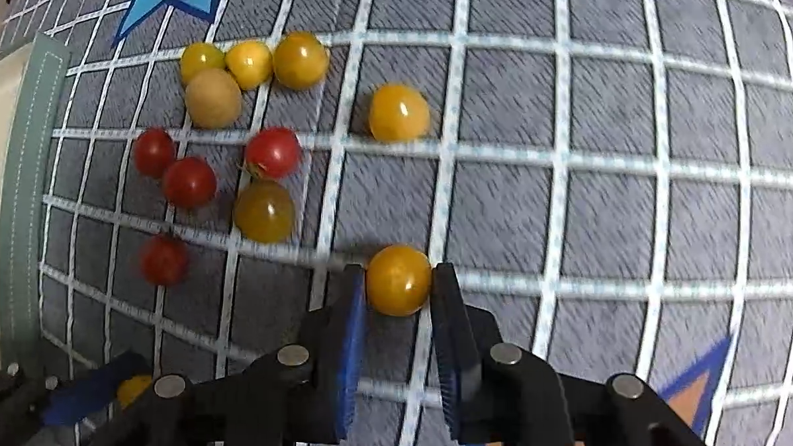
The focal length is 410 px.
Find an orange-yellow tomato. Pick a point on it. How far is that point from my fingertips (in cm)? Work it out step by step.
Where the fingertips would meet: at (399, 287), depth ≈ 12.9 cm
Orange-yellow tomato: at (398, 279), depth ≈ 11.5 cm
Forward = object depth - fingertip depth = 11.5 - 12.9 = -1.4 cm
Right of the fingertips ≈ 0.0 cm
Down from the fingertips ≈ -0.6 cm
Straight-line distance = sqrt(forward^2 + right^2 + down^2) = sqrt((-1.4)^2 + 0.0^2 + (-0.6)^2) = 1.5 cm
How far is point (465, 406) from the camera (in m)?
0.066
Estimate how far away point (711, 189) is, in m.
0.116
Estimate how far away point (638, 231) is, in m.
0.120
